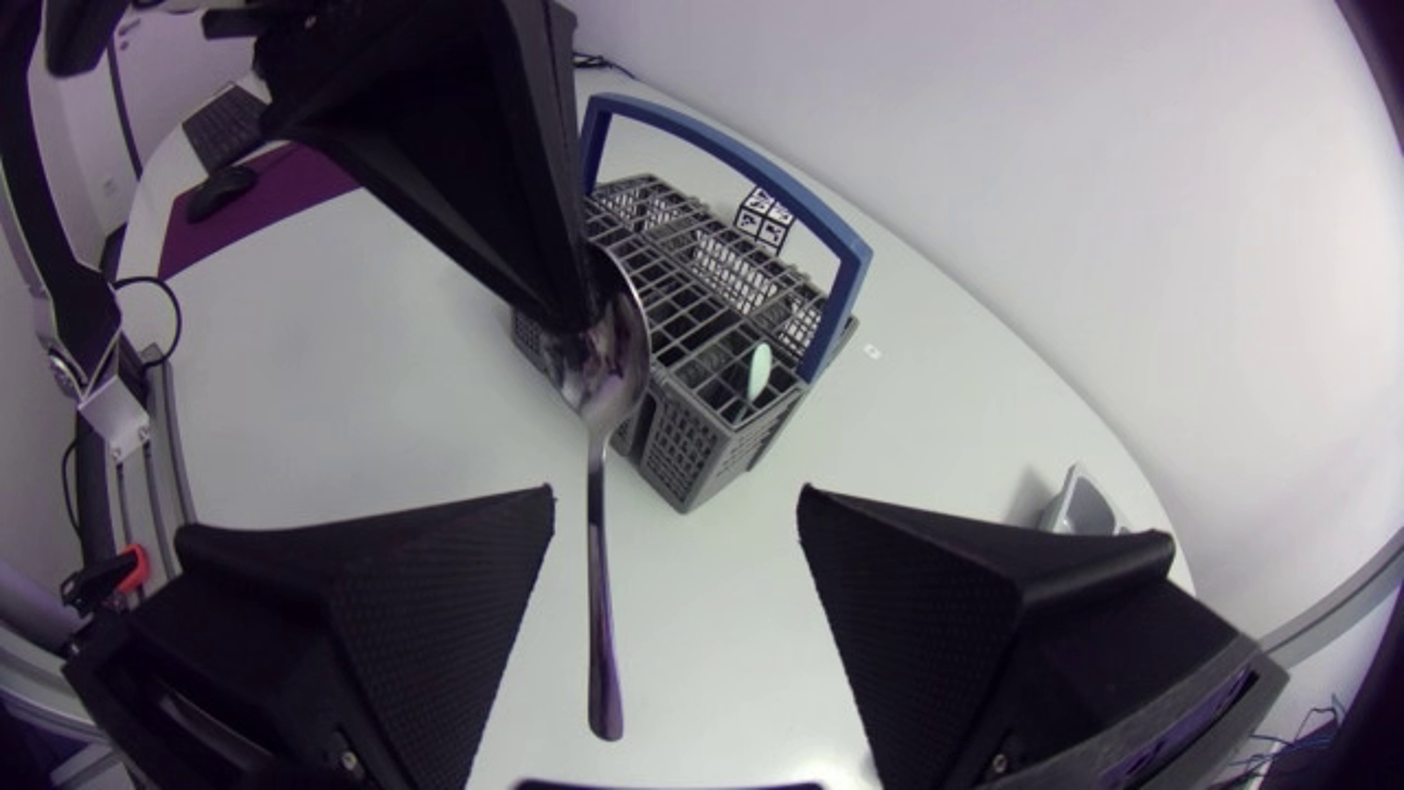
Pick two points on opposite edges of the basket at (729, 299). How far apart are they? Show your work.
Real size ≈ 18.7 cm
Edges: (615, 449), (737, 231)
Size in the image = sqrt((737 - 615)^2 + (449 - 231)^2) = 250 px
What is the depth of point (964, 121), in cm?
53.2
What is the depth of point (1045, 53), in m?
0.397
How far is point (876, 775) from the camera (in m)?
0.238
